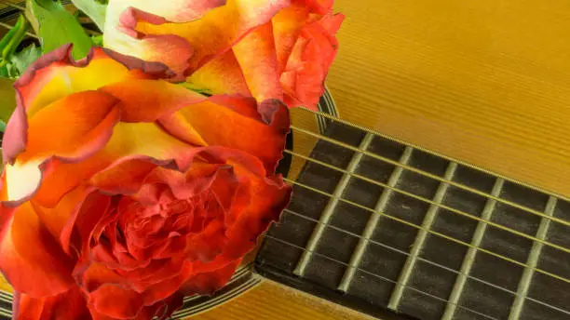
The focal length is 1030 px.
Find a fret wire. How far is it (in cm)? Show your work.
Pixel: (420, 238)
Edges: (392, 309), (454, 162)
Span in the image = sqrt((454 - 392)^2 + (309 - 162)^2) = 160 px
Physical span ≈ 5.9 cm
Distance = focal length * physical span / span in the image = 1030 * 5.9 / 160 = 38.0 cm
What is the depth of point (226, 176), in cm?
25.6
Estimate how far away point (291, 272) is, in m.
0.375
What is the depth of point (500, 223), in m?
0.391
